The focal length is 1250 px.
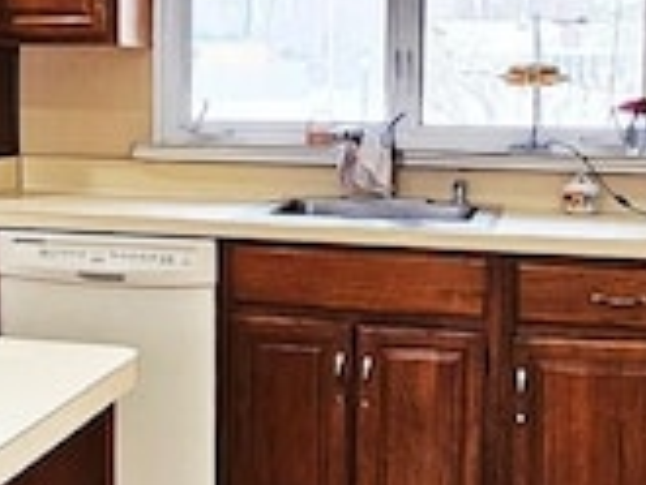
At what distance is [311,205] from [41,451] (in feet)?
7.18

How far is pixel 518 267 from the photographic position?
298cm

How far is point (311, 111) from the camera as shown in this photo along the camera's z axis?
3.71 meters

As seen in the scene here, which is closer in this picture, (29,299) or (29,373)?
(29,373)

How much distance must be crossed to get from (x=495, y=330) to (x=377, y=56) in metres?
1.02

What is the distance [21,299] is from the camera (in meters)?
3.23

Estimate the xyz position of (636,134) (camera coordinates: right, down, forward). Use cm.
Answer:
(84, -30, 350)

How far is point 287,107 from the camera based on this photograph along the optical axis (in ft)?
12.2

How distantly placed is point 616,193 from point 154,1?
1.44 m

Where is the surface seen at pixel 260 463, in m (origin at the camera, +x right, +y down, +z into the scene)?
(-0.17, 0.55, 3.18)

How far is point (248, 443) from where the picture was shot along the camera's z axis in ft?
10.4

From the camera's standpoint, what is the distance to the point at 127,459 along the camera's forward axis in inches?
127

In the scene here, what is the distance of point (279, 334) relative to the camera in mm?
3121

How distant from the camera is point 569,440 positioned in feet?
9.91

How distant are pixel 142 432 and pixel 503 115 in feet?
4.43

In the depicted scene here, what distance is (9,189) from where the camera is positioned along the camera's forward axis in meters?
3.77

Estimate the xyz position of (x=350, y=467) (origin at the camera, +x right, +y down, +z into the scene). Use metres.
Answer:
(0.06, 0.55, 3.14)

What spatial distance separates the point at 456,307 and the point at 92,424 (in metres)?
1.58

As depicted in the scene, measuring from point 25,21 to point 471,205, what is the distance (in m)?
1.36
